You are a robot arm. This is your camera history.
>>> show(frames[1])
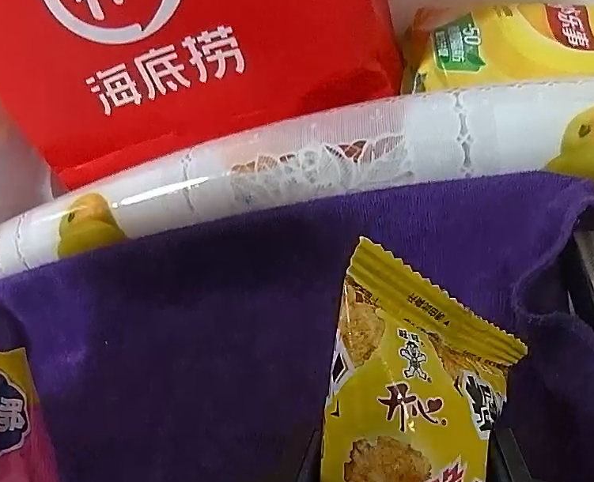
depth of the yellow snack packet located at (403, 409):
87 mm.
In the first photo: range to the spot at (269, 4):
209 mm.
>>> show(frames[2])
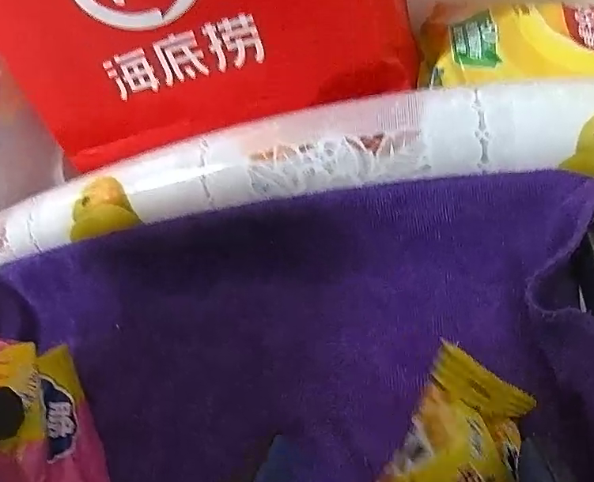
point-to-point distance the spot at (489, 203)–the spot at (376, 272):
55 mm.
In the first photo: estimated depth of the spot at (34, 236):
255 mm.
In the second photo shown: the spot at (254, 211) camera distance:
223 mm.
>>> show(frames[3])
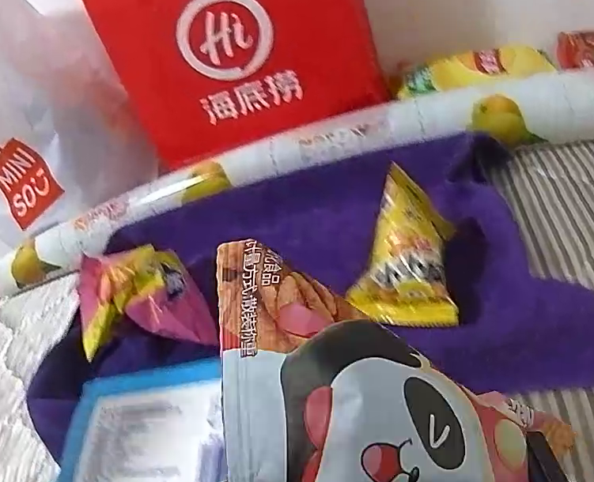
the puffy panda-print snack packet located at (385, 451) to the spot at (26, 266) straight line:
539 mm.
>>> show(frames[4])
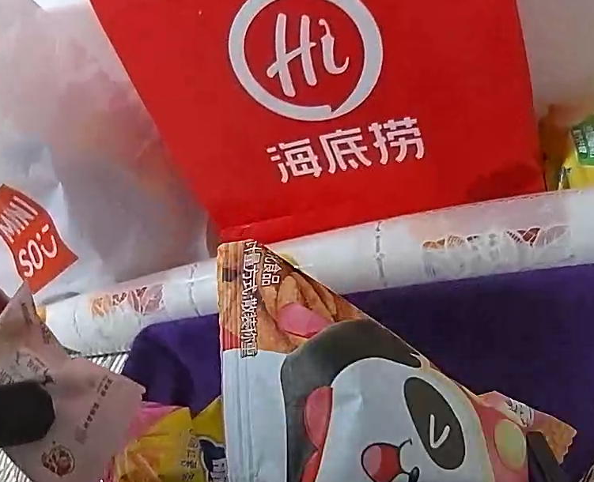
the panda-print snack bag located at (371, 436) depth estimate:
69 mm.
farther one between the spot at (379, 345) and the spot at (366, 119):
The spot at (366, 119).
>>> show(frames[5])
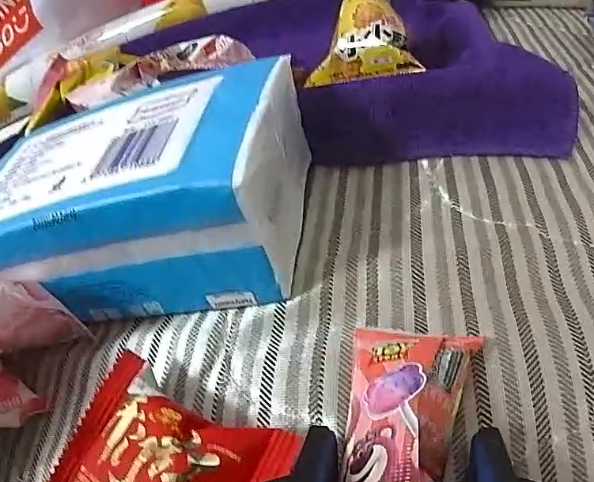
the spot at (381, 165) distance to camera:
223 mm.
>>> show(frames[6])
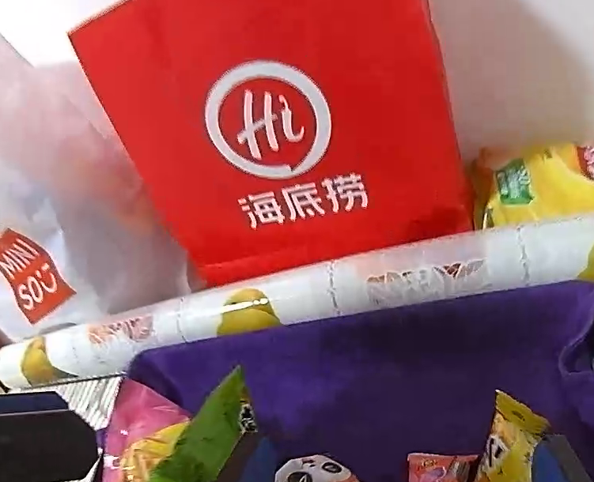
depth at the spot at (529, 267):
275 mm.
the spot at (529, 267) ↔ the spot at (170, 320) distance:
258 mm.
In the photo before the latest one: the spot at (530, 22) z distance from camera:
332 mm.
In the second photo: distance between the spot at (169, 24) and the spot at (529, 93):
174 mm.
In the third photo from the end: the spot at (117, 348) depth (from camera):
358 mm.
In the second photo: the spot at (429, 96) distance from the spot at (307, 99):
72 mm.
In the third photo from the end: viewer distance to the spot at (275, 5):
237 mm.
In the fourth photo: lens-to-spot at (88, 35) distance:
348 mm.
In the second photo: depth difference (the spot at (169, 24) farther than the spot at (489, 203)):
41 mm.
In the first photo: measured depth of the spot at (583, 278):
145 mm.
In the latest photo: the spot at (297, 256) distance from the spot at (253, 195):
61 mm.
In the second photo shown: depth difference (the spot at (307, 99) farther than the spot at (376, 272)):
45 mm.
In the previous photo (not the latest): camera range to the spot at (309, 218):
206 mm.
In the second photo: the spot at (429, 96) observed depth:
200 mm.
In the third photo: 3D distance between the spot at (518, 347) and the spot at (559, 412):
39 mm.
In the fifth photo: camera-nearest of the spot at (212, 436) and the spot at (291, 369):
The spot at (212, 436).
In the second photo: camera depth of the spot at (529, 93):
186 mm.
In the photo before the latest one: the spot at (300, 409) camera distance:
139 mm.
